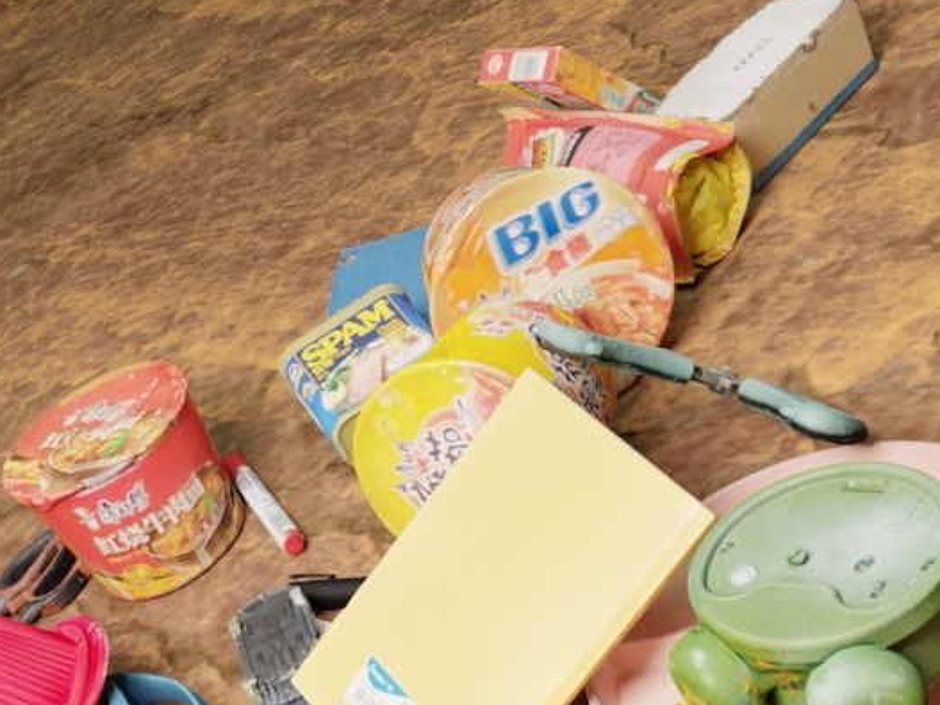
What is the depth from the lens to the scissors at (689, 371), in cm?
84.6
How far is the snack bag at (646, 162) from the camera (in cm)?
112.1
